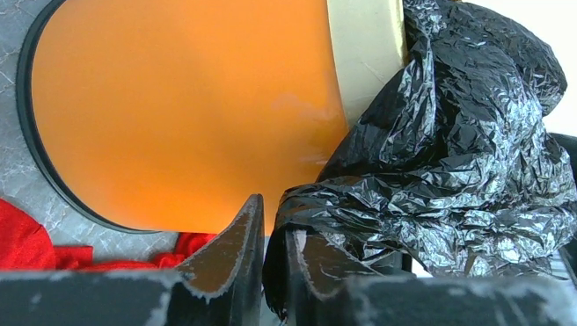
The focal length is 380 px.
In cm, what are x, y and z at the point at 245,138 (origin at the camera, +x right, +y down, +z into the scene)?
(-2.0, -1.1, 17.6)

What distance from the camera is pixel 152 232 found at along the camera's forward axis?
1.142 feet

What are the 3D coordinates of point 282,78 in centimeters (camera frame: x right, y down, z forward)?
(-0.2, -3.4, 15.4)

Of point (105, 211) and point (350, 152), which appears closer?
point (350, 152)

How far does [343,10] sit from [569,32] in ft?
2.011

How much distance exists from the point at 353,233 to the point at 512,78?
8.6 centimetres

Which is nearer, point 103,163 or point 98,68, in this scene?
point 98,68

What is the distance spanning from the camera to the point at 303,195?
0.436ft

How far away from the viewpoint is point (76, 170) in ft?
0.844

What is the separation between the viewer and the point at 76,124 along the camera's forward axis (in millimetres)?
236

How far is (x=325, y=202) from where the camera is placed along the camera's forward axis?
0.429 feet

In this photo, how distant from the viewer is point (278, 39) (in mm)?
151

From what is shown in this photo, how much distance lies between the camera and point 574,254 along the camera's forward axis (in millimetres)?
301

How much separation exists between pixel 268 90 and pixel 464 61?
77 millimetres

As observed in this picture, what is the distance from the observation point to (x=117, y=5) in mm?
214

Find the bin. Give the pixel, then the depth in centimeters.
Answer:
(187, 90), 18.2 centimeters

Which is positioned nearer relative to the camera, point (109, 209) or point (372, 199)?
point (372, 199)

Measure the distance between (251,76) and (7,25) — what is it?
212mm
